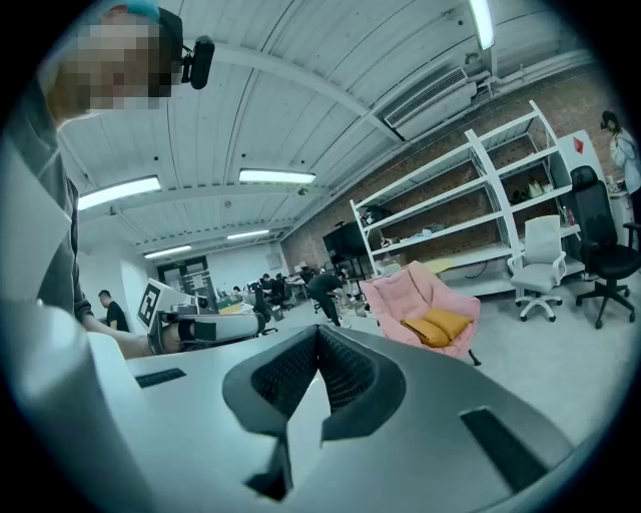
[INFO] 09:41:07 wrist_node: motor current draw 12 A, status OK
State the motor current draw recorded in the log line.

The recorded motor current draw is 12 A.

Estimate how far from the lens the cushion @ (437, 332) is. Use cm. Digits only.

74

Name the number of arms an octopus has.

An octopus has eight arms.

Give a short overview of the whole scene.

This is a wide fisheye view of an open workspace with a white ceiling, white shelving and a brick wall. A pink armchair and some office chairs stand on the pale floor, and several people are around the room. A person with a blurred face is close to the camera on the left, and part of the gripper fills the foreground.

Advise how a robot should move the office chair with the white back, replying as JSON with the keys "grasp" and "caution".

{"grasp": "hold the top of the backrest and push or pull gently so that it rolls", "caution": "move slowly, as the wheeled base can swivel or drift into nearby furniture"}

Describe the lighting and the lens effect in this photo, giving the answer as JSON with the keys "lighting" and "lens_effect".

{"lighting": "bright indoor light from ceiling-mounted tube lights", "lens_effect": "strong fisheye distortion with dark corners"}

